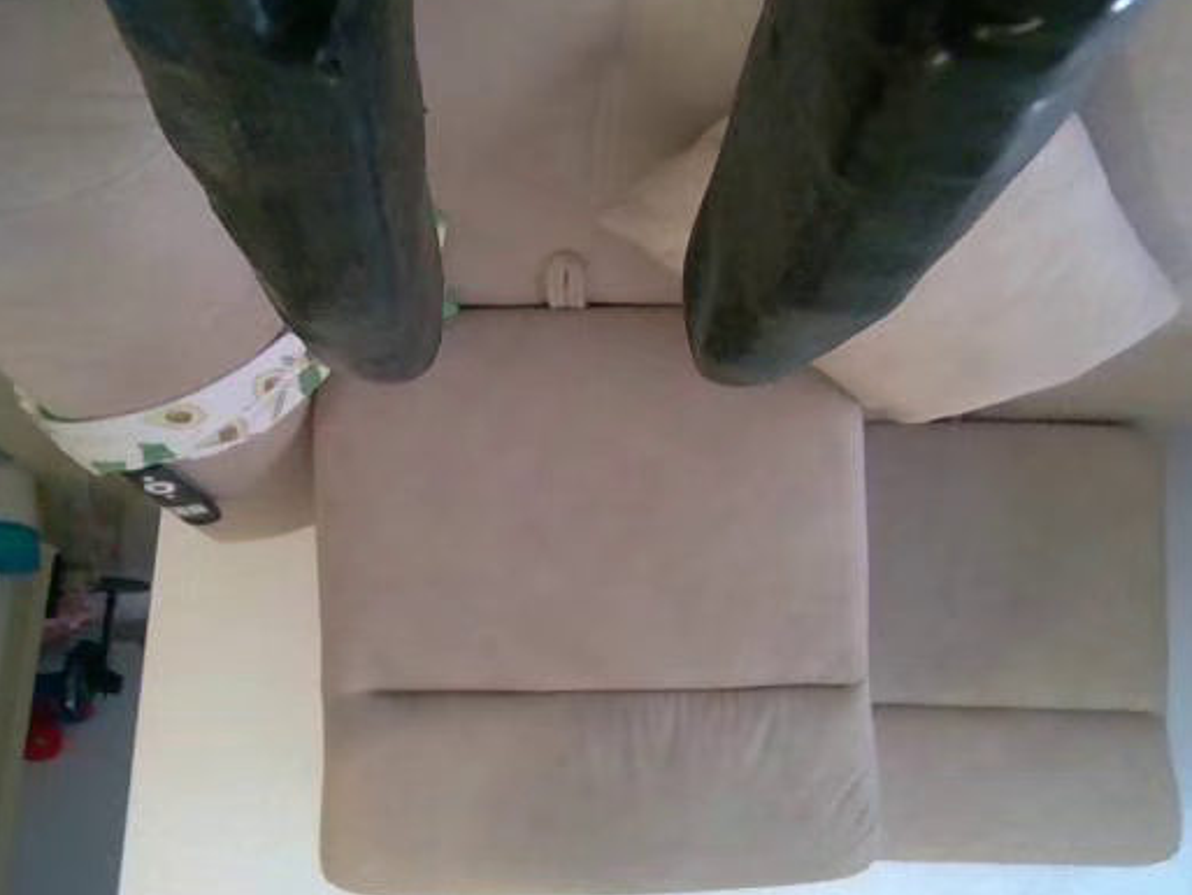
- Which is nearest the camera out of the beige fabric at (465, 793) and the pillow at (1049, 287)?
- the pillow
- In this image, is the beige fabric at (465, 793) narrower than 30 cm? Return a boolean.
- true
